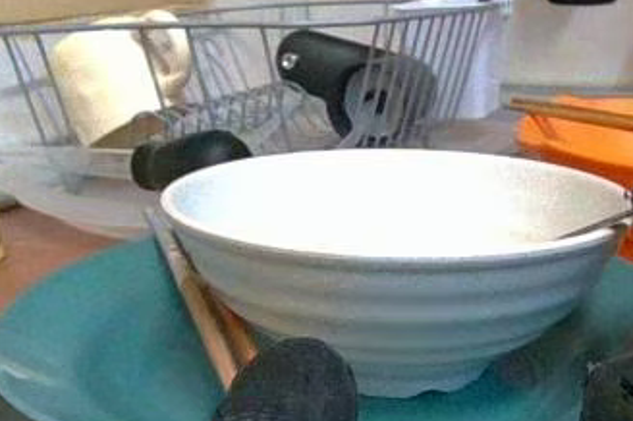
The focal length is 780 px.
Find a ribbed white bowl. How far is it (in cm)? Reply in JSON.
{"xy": [466, 232], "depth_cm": 33.4}
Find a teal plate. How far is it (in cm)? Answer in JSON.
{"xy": [97, 352], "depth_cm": 27.1}
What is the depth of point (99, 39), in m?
0.54
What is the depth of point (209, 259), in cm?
23.1
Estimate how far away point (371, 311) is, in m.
0.22
